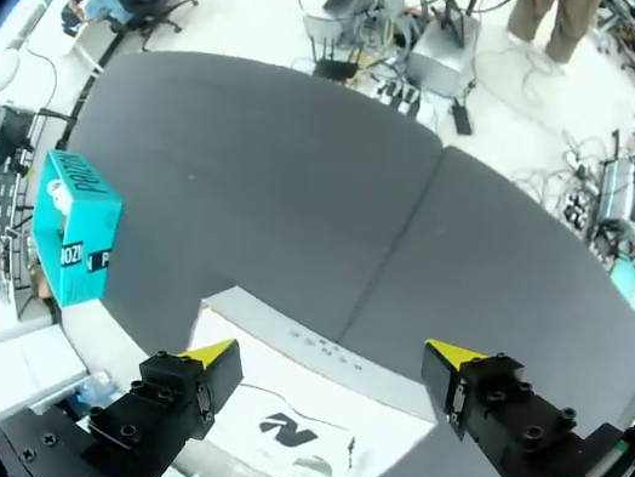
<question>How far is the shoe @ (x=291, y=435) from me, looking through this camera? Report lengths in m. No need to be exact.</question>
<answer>0.34</answer>
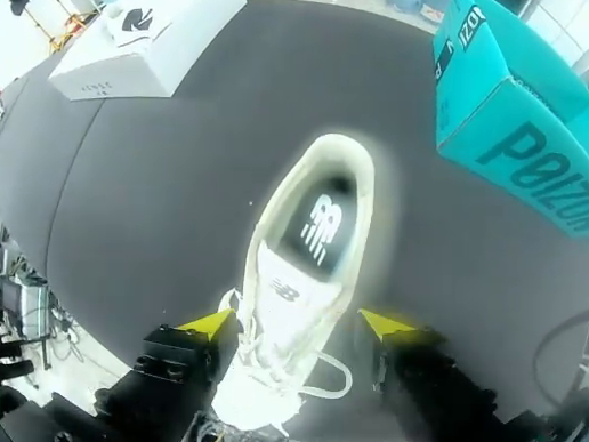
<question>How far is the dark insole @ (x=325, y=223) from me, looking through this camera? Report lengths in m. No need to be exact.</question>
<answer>0.21</answer>
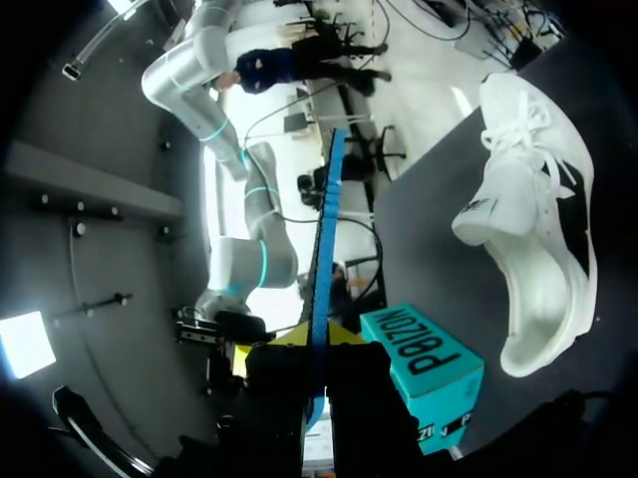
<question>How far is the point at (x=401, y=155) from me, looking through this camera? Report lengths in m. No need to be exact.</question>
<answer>1.92</answer>
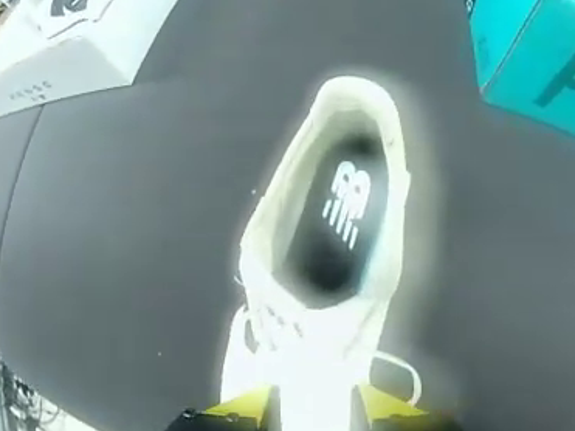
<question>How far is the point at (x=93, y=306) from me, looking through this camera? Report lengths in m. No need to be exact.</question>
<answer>0.28</answer>
